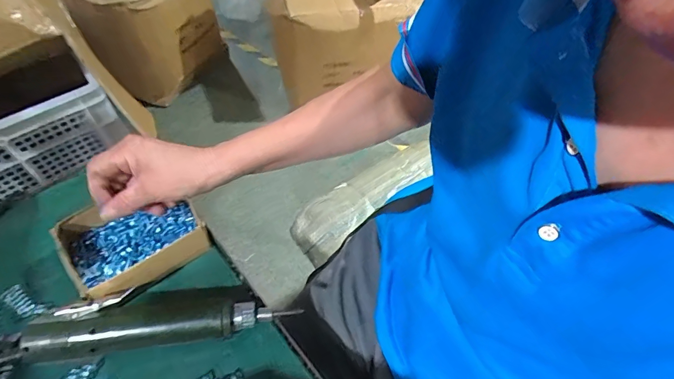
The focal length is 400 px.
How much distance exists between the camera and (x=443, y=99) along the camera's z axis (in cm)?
31.5

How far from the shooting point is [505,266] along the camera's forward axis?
254 mm

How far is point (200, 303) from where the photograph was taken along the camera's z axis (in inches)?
15.54

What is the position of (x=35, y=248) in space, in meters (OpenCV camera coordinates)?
(-0.347, 0.068, 0.457)

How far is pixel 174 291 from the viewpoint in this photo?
419mm

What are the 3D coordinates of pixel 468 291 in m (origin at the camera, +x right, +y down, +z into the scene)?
(0.103, 0.080, 0.310)

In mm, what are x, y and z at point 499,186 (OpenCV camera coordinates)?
(104, -2, 254)

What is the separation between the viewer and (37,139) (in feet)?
2.62

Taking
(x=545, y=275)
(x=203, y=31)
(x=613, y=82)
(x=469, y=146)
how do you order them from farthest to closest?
(x=203, y=31) > (x=469, y=146) > (x=545, y=275) > (x=613, y=82)

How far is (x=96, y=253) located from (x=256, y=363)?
20.6 cm

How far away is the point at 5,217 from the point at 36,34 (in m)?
0.35

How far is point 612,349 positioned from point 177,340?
1.116 ft

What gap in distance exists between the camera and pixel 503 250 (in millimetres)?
252

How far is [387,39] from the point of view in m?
1.34

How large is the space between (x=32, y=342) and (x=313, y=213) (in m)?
0.40

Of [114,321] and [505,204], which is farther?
[114,321]

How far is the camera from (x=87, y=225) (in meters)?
0.43

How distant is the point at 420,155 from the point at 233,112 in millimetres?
950

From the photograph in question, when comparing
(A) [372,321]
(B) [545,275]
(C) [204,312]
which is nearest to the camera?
(B) [545,275]

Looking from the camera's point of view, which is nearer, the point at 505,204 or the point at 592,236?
the point at 592,236

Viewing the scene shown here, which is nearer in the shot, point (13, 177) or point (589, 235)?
point (589, 235)

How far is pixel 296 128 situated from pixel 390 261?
0.595 ft

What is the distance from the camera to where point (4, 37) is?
25.40 inches
